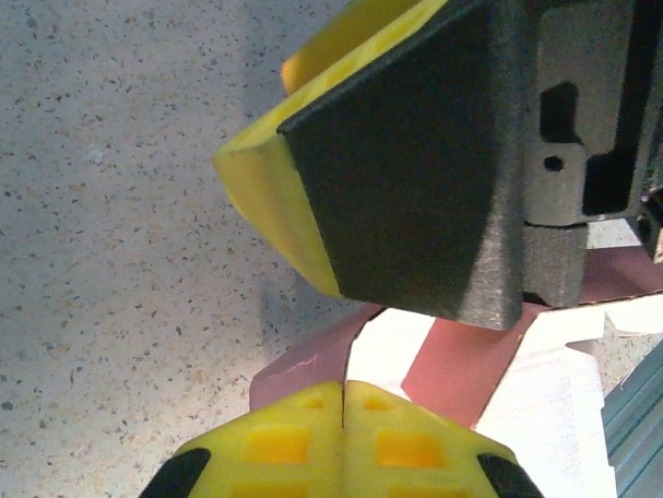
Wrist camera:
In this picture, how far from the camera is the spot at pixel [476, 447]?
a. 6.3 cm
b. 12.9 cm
a
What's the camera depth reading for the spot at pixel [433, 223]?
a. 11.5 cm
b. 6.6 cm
b
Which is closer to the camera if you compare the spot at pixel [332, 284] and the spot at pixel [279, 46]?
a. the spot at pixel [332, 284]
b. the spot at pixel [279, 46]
a
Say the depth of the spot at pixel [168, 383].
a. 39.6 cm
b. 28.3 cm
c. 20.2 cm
c
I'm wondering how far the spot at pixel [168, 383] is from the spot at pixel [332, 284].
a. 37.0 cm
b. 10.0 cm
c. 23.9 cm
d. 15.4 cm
d
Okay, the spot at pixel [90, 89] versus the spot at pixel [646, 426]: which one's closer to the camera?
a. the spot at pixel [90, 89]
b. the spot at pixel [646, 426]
a
